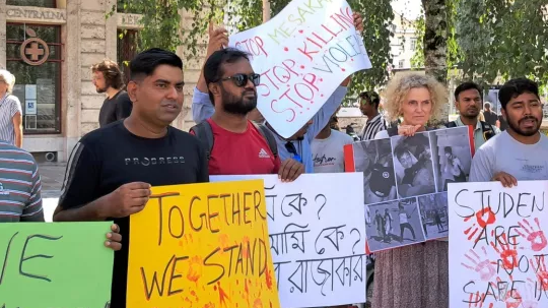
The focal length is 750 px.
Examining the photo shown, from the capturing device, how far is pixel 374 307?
4.26 metres

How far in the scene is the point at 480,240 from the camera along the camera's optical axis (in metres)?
3.86

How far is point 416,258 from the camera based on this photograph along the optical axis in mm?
4155

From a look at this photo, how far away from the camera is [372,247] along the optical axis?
4111 mm

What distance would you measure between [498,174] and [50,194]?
9.60 m

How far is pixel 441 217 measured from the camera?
4098 millimetres

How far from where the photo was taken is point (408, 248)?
414 cm

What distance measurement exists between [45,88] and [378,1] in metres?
10.1

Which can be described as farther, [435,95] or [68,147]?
[68,147]

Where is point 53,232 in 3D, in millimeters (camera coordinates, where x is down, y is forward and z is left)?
(253, 2451, 716)

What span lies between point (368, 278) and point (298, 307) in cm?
149

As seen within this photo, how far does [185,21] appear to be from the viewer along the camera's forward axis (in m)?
16.8

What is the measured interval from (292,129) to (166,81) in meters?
1.30

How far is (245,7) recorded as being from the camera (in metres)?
8.53

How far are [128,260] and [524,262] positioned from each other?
7.12 ft

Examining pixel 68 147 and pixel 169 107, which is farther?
pixel 68 147

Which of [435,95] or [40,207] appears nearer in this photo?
[40,207]

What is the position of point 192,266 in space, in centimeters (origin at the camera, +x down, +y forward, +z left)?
(43, 290, 31)

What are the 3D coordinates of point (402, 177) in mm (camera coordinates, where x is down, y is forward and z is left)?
(127, 4138, -703)

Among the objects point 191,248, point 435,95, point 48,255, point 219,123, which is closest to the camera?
point 48,255

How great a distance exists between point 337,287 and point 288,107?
1.01m

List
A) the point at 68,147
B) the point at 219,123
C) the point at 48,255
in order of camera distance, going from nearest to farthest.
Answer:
the point at 48,255, the point at 219,123, the point at 68,147

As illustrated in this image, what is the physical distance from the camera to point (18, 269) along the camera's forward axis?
242 centimetres
